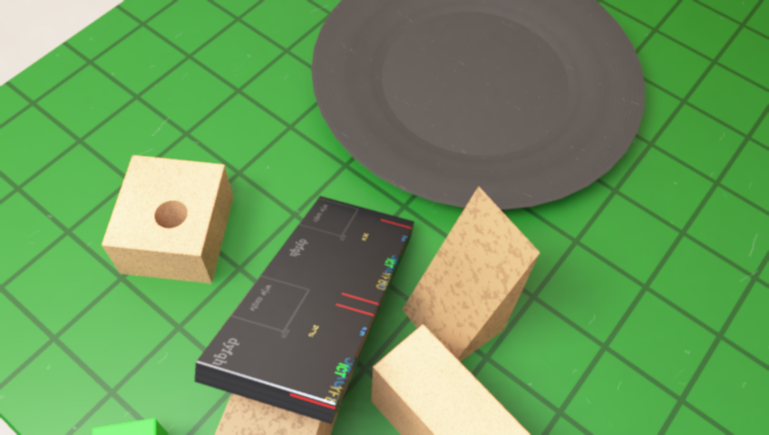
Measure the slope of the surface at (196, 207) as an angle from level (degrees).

0

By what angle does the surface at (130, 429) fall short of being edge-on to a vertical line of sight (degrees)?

90

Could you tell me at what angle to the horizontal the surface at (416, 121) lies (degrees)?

0

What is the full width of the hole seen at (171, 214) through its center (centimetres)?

2.0

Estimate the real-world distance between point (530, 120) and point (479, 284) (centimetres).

17.8

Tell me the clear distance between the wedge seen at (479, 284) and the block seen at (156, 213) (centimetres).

12.1

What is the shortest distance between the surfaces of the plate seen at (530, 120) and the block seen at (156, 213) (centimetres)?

7.8

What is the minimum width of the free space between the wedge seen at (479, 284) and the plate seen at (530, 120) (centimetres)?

4.0

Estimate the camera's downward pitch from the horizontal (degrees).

60

